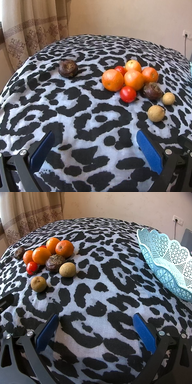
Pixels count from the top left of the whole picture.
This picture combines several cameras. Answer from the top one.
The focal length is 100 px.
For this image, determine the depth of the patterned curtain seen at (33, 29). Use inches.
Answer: 17.1 in, roughly.
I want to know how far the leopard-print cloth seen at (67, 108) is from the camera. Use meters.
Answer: 0.154 m from the camera.
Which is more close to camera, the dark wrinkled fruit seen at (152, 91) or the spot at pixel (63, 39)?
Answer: The closer one is the dark wrinkled fruit seen at (152, 91).
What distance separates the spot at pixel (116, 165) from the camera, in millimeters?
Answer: Around 95 mm.
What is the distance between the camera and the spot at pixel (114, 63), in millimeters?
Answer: That's 253 mm.
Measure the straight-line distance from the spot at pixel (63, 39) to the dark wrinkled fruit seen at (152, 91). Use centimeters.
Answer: 44.0 cm or so.
